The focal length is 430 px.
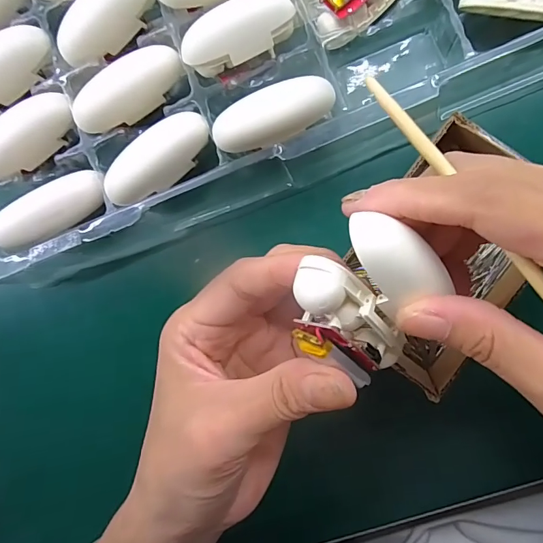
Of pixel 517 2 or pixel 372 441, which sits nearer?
pixel 517 2

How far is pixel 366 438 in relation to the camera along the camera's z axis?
12.79 inches

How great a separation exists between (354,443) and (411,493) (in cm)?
5.3

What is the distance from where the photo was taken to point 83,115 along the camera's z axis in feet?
0.79

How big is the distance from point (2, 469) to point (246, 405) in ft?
1.04

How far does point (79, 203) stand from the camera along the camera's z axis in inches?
9.96

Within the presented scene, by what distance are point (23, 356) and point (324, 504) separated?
0.28 metres

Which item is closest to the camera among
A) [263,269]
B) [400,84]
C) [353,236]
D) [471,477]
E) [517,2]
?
[353,236]

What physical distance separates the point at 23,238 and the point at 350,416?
0.25 meters

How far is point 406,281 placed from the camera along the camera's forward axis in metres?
0.13

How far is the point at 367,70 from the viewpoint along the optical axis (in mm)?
241

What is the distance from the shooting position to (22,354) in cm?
39.9

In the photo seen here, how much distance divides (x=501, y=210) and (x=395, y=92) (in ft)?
0.51

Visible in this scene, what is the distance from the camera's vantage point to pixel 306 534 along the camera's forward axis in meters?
0.30

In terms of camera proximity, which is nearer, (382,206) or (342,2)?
(382,206)

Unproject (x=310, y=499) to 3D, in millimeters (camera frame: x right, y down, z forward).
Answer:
(29, 154, 304)

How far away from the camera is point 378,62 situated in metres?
0.24

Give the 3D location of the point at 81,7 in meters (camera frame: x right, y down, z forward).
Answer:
(-0.102, -0.144, 0.233)

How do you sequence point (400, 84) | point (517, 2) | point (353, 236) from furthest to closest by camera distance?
point (400, 84), point (517, 2), point (353, 236)

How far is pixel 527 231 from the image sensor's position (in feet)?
0.36

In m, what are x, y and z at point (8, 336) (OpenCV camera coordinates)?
(-0.215, 0.051, 0.391)

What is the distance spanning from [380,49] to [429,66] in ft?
0.10

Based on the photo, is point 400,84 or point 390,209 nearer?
point 390,209
